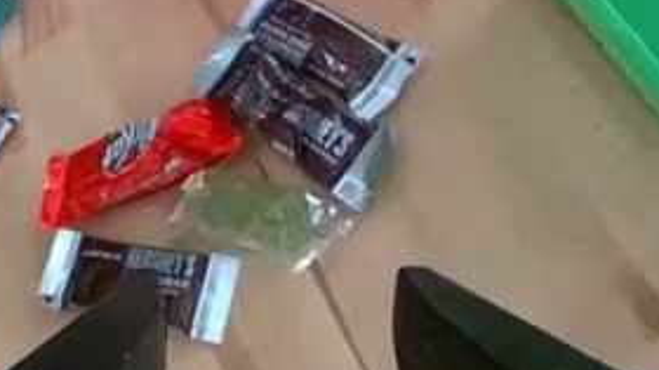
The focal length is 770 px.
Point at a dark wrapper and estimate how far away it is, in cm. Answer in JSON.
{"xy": [337, 147], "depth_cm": 26.7}
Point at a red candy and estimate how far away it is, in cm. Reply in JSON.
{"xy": [161, 149], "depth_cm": 28.8}
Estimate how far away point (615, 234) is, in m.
0.231
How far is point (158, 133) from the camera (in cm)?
28.8
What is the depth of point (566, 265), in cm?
23.3
